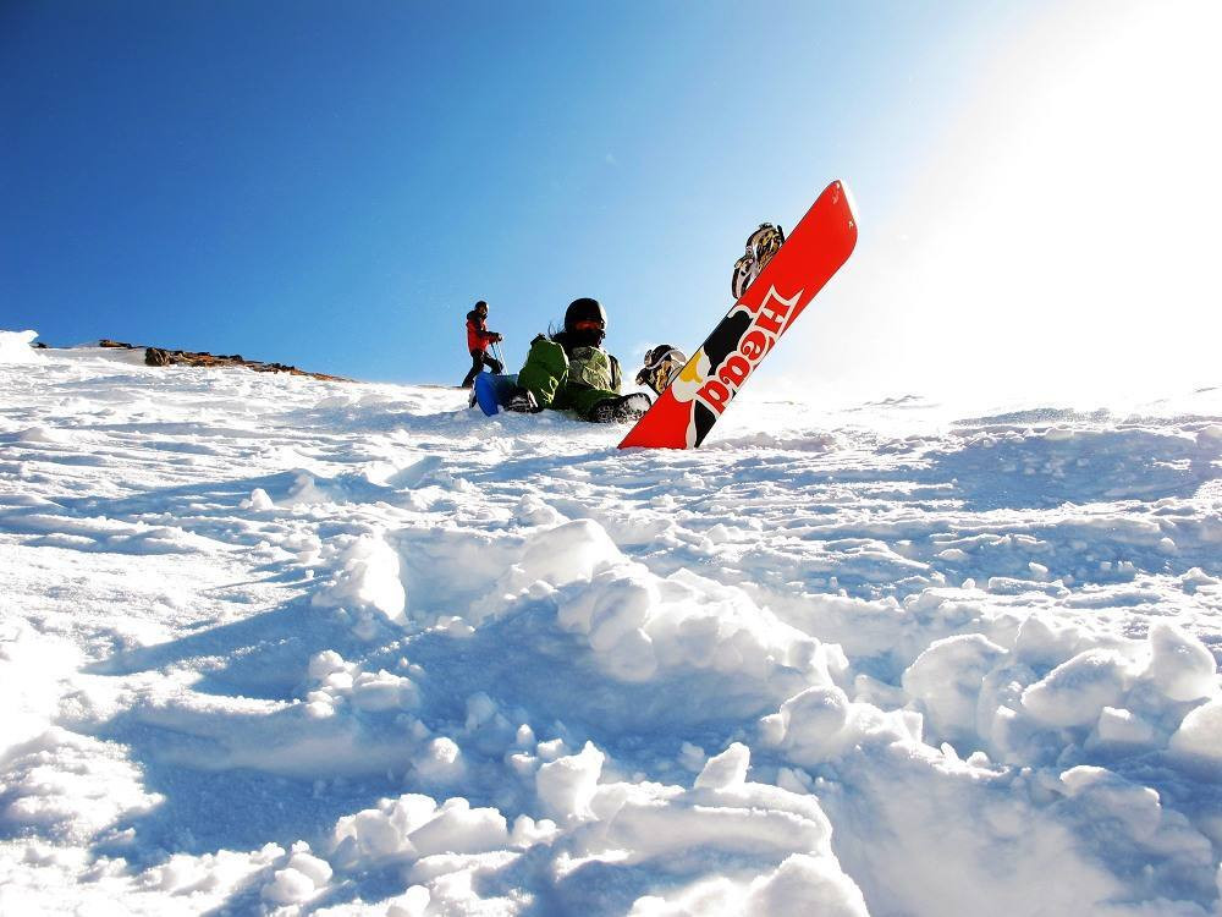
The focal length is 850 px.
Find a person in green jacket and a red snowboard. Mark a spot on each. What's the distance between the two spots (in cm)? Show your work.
Person in green jacket: at (577, 371), depth ≈ 502.6 cm
Red snowboard: at (752, 328), depth ≈ 407.8 cm
Difference in the image plane ≈ 88.2 cm
Depth difference = 502.6 - 407.8 = 94.8 cm
Straight-line distance = sqrt(difference in the image plane^2 + depth difference^2) = sqrt(88.2^2 + 94.8^2) = 129.5 cm
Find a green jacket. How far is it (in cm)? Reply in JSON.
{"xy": [570, 375], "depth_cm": 496.1}
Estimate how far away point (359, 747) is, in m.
1.609
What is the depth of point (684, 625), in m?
1.799
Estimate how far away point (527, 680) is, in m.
1.754
